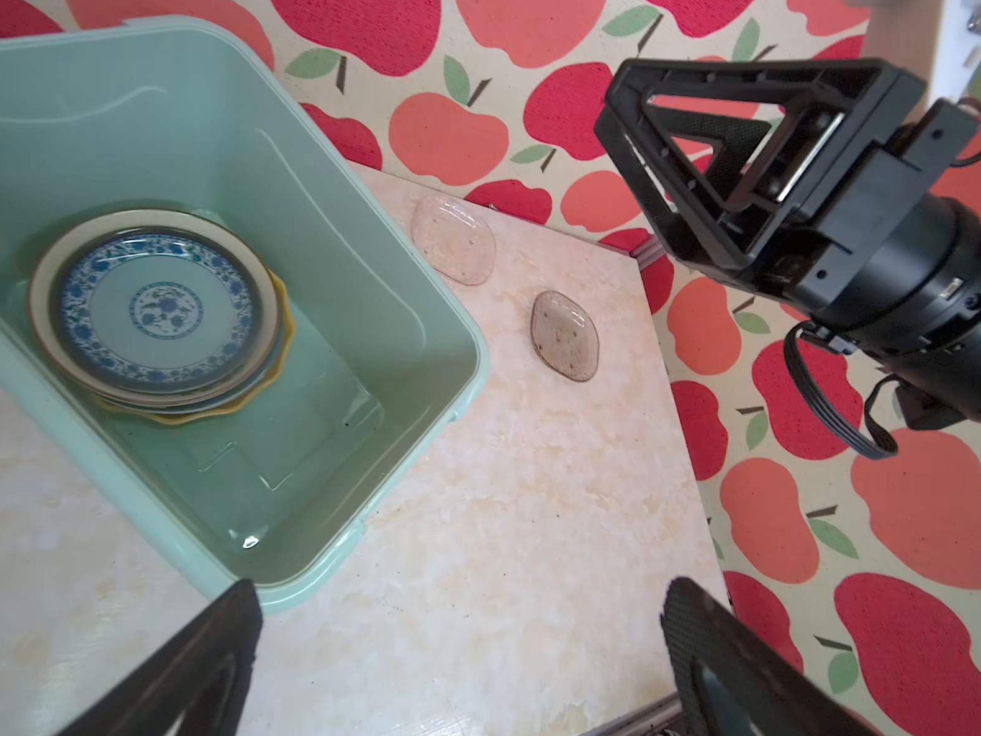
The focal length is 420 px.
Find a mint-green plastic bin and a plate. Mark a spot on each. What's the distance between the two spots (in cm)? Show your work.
Mint-green plastic bin: at (40, 132), depth: about 29.3 cm
Plate: at (156, 318), depth: about 37.3 cm
Offset in the image plane: about 11.8 cm
Depth offset = 37.3 - 29.3 = 8.0 cm
Straight-line distance = sqrt(offset in the image plane^2 + depth offset^2) = sqrt(11.8^2 + 8.0^2) = 14.3 cm
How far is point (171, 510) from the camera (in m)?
0.217
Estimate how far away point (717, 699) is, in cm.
8.0
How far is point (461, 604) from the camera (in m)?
0.466
